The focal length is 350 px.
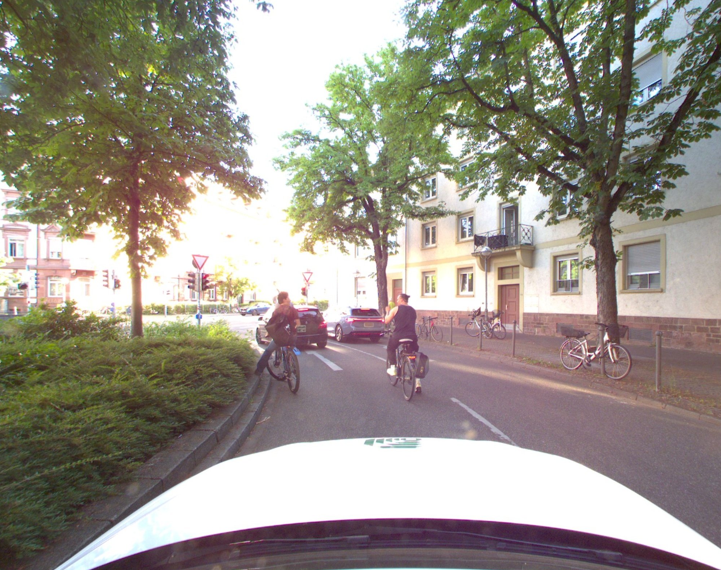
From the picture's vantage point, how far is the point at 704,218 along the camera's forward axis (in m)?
9.24

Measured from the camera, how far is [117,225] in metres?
9.20

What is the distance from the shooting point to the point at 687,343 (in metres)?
9.43

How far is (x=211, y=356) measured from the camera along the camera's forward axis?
522 cm

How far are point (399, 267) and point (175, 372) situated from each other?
20340mm

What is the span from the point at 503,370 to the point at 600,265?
3793mm

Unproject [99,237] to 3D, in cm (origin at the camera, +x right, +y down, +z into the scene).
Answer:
(-2666, -470, 3890)

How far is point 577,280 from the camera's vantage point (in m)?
13.4

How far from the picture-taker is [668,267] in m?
10.1

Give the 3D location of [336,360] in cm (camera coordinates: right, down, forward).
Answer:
(-64, 206, 974)

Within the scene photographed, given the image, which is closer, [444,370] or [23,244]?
[444,370]

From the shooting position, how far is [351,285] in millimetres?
27943

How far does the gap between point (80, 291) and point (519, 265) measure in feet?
137

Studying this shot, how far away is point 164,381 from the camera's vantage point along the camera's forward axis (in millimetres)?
4238

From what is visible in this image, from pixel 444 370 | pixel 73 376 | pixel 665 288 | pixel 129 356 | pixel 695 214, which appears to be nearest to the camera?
pixel 73 376

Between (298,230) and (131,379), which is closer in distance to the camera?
(131,379)

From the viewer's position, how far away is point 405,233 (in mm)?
23880

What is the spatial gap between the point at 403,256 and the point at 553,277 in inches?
435

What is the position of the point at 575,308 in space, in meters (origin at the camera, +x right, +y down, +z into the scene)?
(8.58, 0.93, 13.31)

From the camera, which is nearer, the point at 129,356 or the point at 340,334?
the point at 129,356

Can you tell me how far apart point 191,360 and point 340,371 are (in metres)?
3.64

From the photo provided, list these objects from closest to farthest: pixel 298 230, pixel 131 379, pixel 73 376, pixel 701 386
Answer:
pixel 131 379 → pixel 73 376 → pixel 701 386 → pixel 298 230

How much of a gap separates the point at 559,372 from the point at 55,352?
904 centimetres
